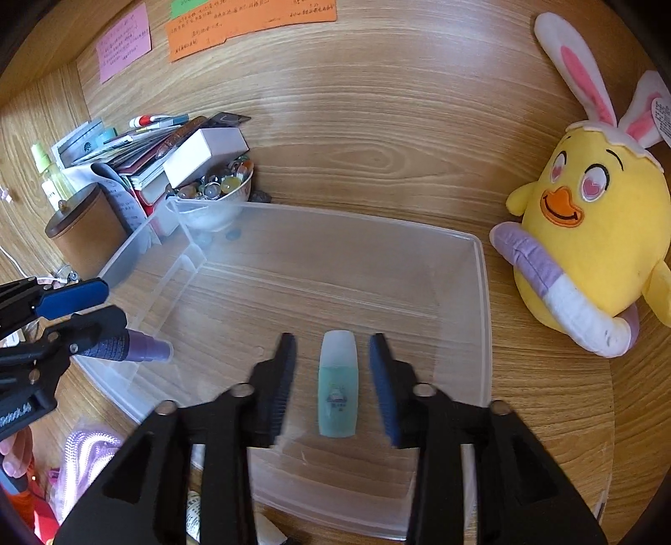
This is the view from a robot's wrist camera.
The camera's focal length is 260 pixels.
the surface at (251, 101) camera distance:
22.7 centimeters
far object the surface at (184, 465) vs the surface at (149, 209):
the surface at (149, 209)
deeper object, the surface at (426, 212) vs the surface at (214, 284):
the surface at (426, 212)
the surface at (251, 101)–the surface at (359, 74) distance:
12.1 centimeters
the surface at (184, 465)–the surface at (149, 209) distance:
29.0 centimeters
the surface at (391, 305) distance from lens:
20.1 centimeters
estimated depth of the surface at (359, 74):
18.5 centimeters
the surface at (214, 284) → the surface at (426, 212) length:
23.9 centimeters
